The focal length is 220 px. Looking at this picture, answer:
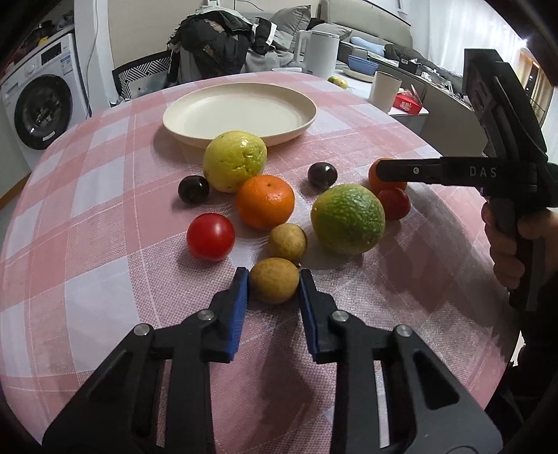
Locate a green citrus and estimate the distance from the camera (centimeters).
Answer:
[348, 218], 13.7 centimeters

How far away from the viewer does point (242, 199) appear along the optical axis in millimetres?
163

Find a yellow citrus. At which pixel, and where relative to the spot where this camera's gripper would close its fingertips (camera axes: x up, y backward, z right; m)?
[234, 161], offset (0.082, -0.038, -0.031)

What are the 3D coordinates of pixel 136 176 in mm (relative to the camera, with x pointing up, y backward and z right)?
(50, -214, -162)

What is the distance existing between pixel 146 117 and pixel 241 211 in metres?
0.321

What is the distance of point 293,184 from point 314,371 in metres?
0.170

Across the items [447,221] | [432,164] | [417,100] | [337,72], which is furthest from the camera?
[337,72]

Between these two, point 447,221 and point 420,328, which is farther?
point 447,221

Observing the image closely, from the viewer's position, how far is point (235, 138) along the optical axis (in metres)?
0.172

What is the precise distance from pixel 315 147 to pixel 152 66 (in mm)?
2123

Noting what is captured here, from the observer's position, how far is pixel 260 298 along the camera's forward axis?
12.4 cm

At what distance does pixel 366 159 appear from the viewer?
259 mm

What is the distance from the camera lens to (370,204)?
138mm

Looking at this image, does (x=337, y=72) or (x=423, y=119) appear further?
(x=337, y=72)

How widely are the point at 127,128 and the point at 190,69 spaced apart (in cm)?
103.8

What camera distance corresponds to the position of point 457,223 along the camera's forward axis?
0.655 ft

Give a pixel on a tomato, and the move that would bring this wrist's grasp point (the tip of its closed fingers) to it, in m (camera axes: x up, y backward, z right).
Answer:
(210, 236), offset (0.023, -0.010, -0.042)

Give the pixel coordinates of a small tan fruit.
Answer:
(274, 280)

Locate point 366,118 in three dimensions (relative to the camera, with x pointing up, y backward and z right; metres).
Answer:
(0.196, -0.356, 0.181)

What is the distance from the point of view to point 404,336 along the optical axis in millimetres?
61

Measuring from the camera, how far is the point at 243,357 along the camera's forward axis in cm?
11.5
